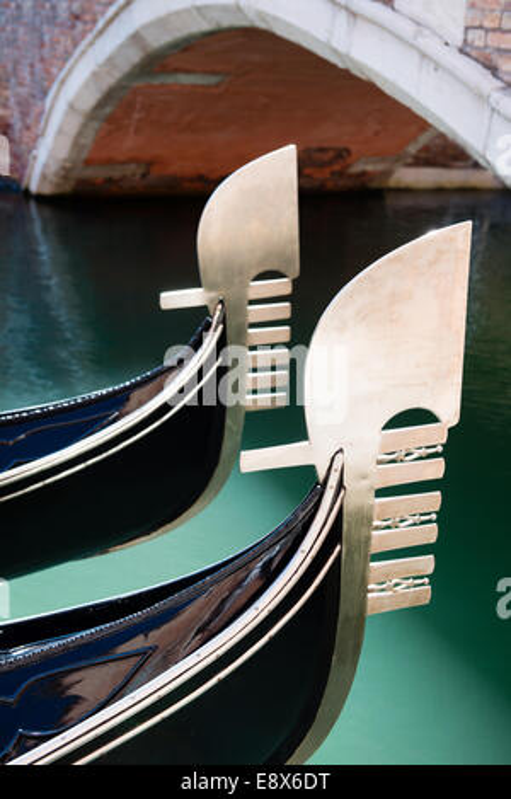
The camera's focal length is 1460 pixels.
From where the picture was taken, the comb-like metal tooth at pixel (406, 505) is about 2.84 metres away.
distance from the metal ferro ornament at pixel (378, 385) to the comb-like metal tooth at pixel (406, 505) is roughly 0.26 metres
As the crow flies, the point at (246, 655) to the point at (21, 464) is 1.09 metres.
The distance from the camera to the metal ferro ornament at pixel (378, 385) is 2.73 metres.
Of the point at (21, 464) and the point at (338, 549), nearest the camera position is the point at (338, 549).
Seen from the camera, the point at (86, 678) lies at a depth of 2.78 metres.
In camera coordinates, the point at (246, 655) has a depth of 2.73 metres.
